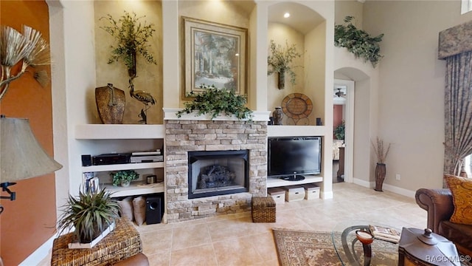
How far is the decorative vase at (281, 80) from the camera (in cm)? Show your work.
Opposite edges: (281, 69), (281, 89)
Physical span ≈ 38.7 cm
Span in the image = 89 - 69 = 20 px
Focal length ≈ 190 px
Depth = focal length · physical span / span in the image = 190 · 38.7 / 20 = 367.7 cm
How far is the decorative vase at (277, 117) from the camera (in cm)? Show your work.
Opposite edges: (277, 106), (277, 125)
Physical span ≈ 32.5 cm
Span in the image = 125 - 106 = 19 px
Depth = focal length · physical span / span in the image = 190 · 32.5 / 19 = 325.0 cm
